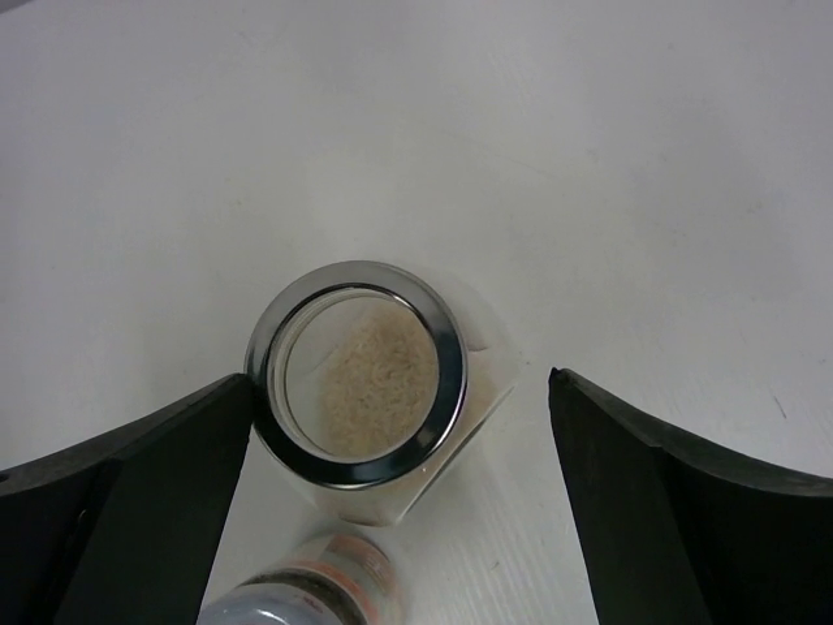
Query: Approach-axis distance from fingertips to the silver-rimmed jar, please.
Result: 2.4 inches
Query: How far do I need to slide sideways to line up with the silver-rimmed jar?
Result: 0.6 inches left
